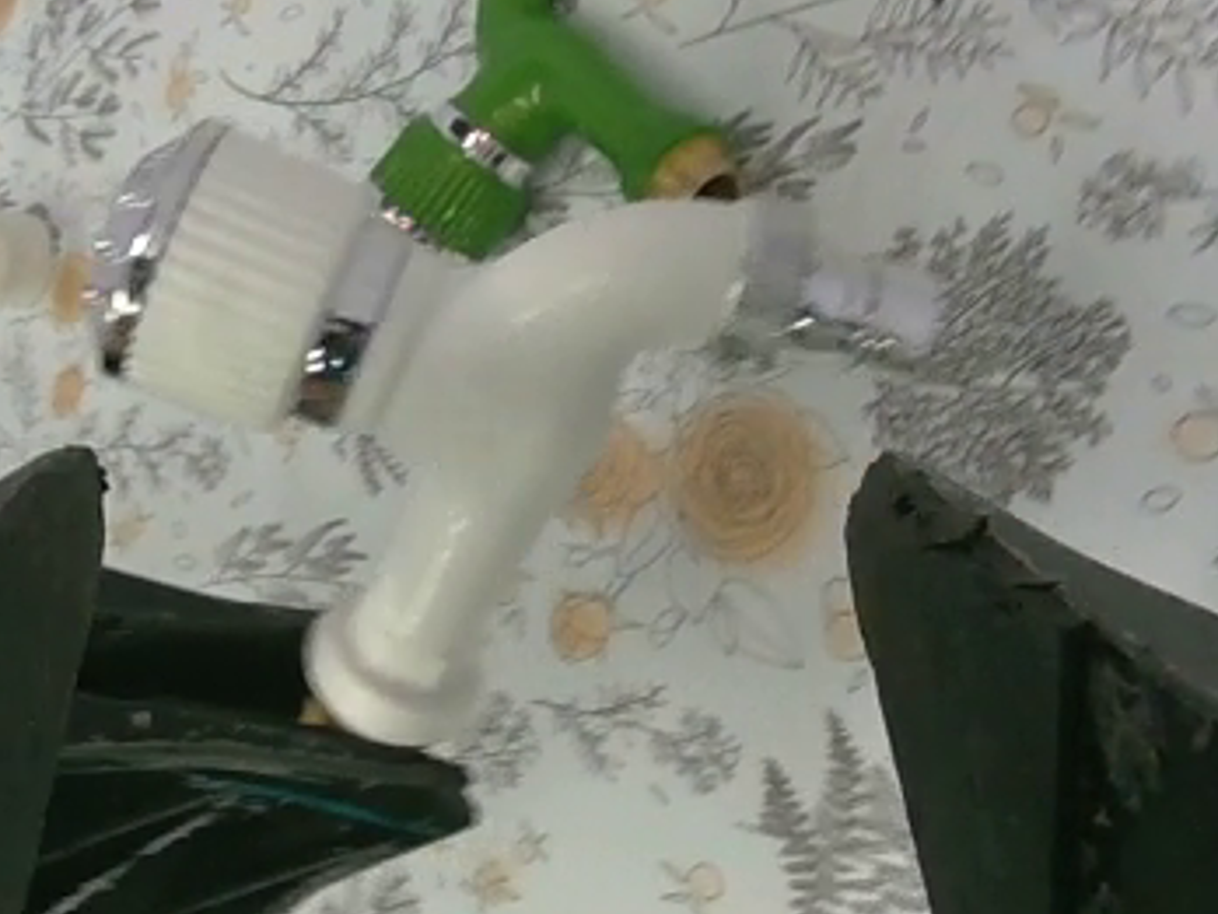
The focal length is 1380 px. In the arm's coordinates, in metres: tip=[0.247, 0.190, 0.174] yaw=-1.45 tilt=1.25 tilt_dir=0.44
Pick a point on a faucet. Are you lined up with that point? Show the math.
Faucet: pixel (260, 295)
Spot straight below the gripper: (1040, 558)
Offset right in the picture ≈ -0.030 m
Offset up in the picture ≈ 0.026 m
Picture right, in the arm's axes = (cos(yaw), sin(yaw)) = (cos(-1.45), sin(-1.45)) = (0.121, -0.993)
Picture up, in the arm's axes = (-sin(yaw), cos(yaw)) = (0.993, 0.121)
Move = offset right × picture right + offset up × picture up = -0.030 × (0.121, -0.993) + 0.026 × (0.993, 0.121) = (0.022, 0.033) m
Target = tip + move = (0.247, 0.190) + (0.022, 0.033) = (0.269, 0.223) m
Length of the move = √(0.022² + 0.033²) = 0.040 m
Lined up (within 0.02 m)? 0.040 ≥ 0.02, so no
